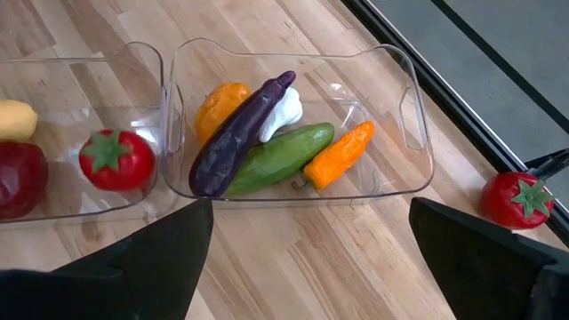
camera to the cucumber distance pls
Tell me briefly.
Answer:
It's 33.4 centimeters away.
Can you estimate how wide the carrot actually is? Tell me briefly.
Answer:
I'd estimate 3.7 centimeters.
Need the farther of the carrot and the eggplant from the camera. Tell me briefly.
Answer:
The carrot, by depth.
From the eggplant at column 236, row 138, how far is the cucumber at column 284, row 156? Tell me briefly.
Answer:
Somewhere around 6.6 centimeters.
